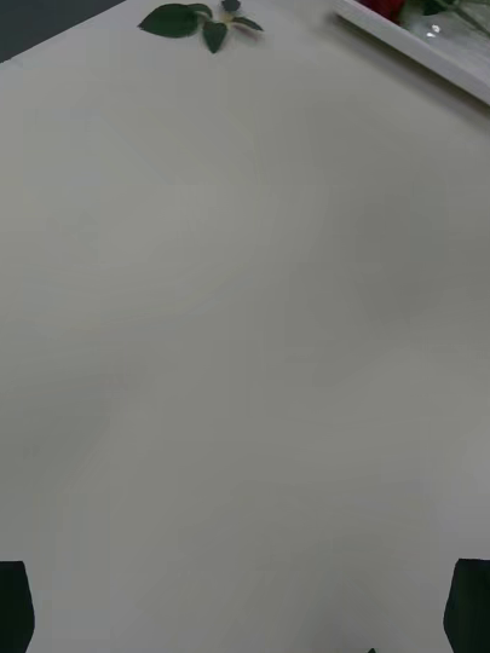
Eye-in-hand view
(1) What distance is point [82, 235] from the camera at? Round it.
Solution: 17 in
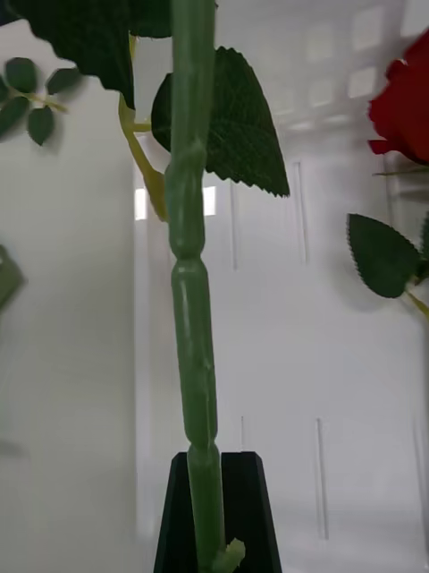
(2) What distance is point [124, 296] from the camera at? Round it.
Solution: 12 in
